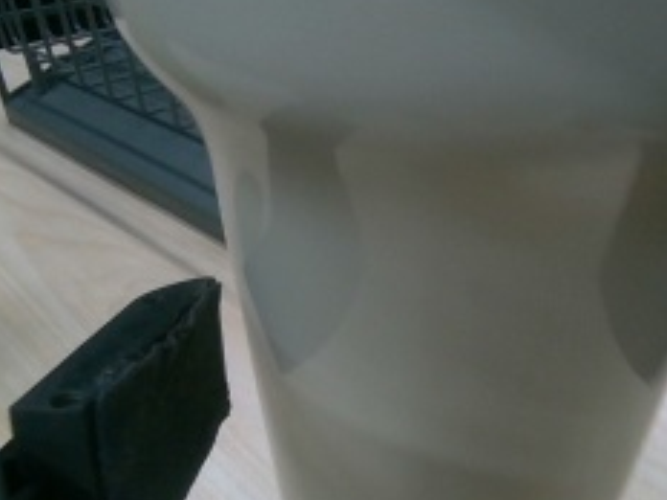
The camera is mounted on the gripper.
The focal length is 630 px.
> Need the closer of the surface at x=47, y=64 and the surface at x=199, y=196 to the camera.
the surface at x=199, y=196
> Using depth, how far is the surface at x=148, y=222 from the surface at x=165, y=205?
12 mm
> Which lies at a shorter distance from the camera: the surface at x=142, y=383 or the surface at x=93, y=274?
the surface at x=142, y=383
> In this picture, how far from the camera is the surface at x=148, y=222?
314 mm
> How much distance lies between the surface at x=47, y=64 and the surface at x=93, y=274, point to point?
191 mm
